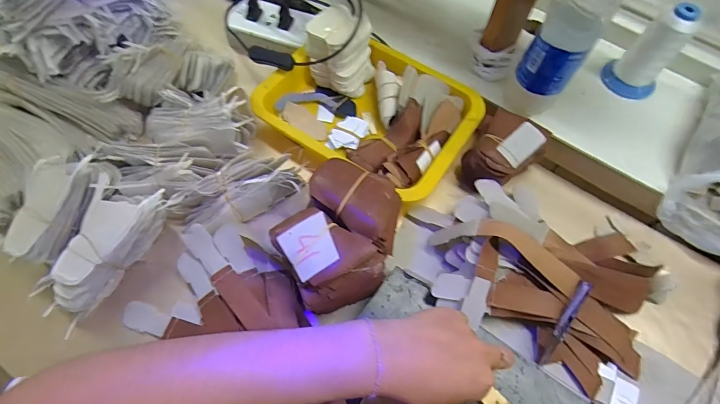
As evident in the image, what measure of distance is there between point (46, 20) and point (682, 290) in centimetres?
78.2

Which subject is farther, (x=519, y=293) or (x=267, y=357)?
(x=519, y=293)

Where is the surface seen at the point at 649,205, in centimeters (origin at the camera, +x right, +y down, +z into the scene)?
(34.2, 0.4, 46.4)

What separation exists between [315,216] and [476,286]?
17.1 cm

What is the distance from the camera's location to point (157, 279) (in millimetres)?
422

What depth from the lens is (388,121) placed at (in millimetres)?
503

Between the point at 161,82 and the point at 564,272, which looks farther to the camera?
the point at 161,82

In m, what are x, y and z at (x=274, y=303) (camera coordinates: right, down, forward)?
(-0.086, 0.103, 0.398)

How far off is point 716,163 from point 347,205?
0.409 m

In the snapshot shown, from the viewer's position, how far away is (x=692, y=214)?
17.61 inches

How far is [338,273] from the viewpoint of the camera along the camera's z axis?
353 mm

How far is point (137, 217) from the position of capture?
0.389 metres

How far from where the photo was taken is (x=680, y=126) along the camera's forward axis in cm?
49.3

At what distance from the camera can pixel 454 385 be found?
0.919 ft

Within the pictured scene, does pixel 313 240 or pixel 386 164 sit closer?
pixel 313 240

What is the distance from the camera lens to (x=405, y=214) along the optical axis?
469mm

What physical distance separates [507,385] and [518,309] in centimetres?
7.2

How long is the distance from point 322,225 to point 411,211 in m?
0.140

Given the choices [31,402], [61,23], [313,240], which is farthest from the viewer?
[61,23]

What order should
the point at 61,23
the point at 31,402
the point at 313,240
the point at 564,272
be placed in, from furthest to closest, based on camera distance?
the point at 61,23
the point at 564,272
the point at 313,240
the point at 31,402

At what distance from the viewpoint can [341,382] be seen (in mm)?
266

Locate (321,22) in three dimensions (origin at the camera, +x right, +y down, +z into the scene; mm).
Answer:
(-49, -227, 495)

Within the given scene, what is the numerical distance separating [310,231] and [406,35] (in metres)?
0.356
